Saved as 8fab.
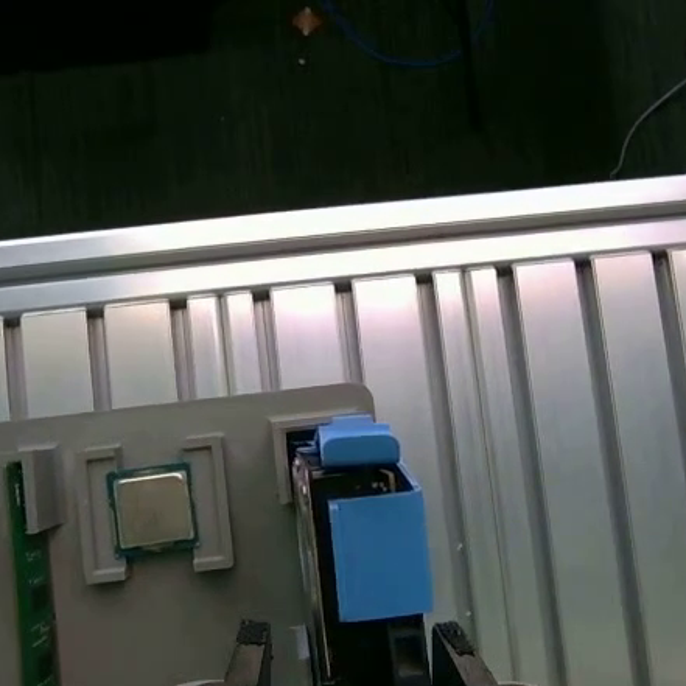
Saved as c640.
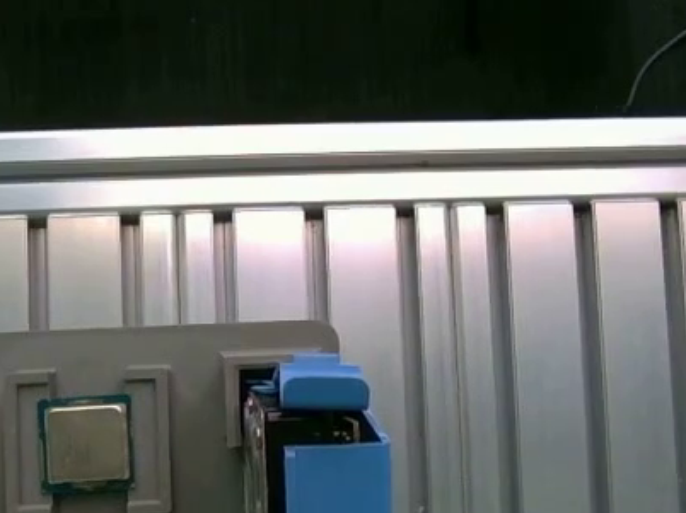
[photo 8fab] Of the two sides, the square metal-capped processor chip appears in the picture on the left.
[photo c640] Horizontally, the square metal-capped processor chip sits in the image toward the left.
